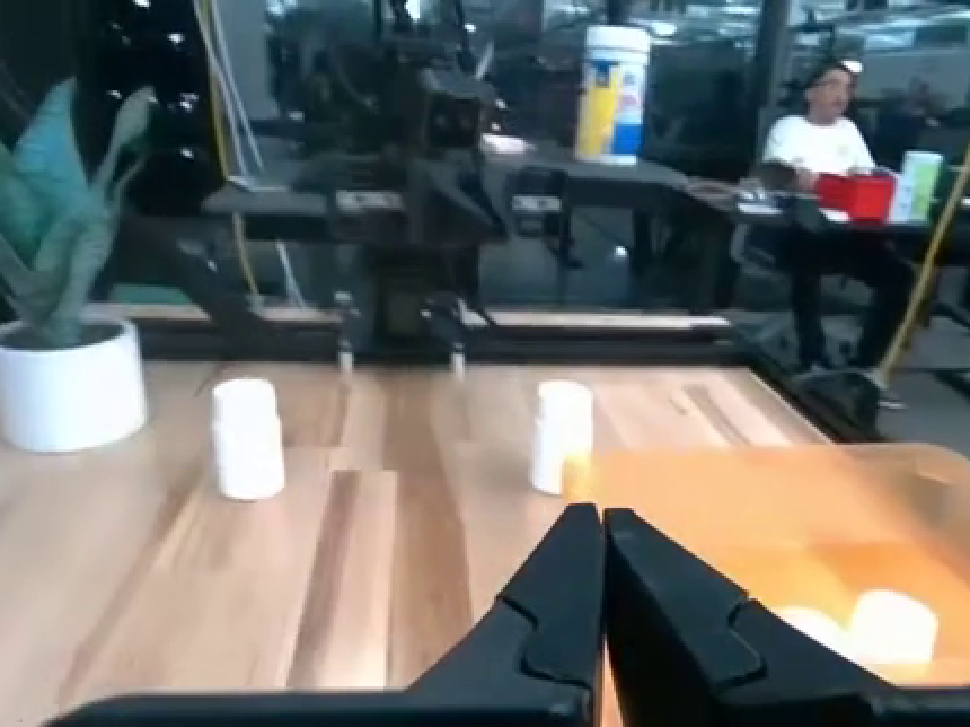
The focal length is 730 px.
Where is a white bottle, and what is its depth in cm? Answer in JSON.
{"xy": [244, 396], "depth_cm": 46.3}
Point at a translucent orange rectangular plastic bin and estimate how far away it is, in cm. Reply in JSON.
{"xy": [826, 522], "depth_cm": 46.8}
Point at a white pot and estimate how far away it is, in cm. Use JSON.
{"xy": [68, 393], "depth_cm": 50.2}
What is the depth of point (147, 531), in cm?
43.7
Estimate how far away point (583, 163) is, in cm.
125.9
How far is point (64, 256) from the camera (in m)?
0.49
